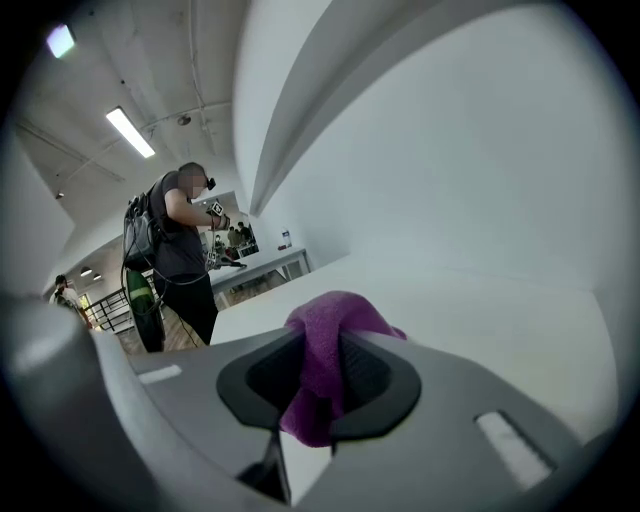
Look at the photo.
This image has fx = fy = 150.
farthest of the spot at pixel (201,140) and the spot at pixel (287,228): spot at pixel (201,140)
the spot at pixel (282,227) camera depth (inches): 62.1
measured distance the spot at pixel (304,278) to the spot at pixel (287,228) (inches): 37.7
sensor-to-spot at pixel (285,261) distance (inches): 45.3
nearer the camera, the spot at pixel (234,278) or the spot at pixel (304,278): spot at pixel (304,278)
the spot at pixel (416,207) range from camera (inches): 13.8
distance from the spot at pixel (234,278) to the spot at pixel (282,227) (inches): 30.6
